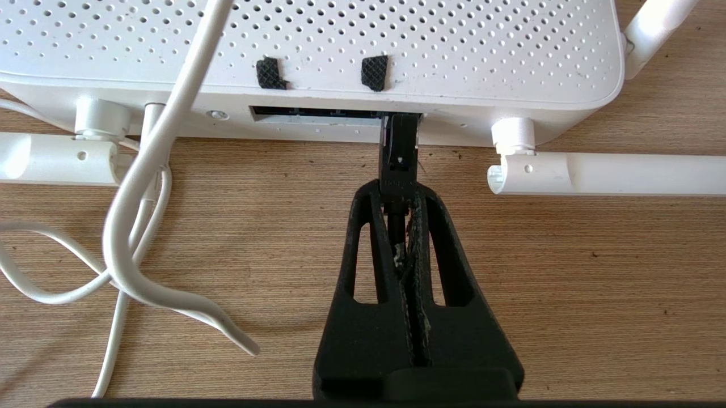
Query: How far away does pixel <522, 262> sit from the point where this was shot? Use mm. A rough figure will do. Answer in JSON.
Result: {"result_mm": 141}
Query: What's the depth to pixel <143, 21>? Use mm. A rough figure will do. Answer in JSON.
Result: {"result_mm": 105}
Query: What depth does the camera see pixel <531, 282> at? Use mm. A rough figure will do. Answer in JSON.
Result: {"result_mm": 139}
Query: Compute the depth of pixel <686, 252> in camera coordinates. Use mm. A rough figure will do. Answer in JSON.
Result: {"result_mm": 148}
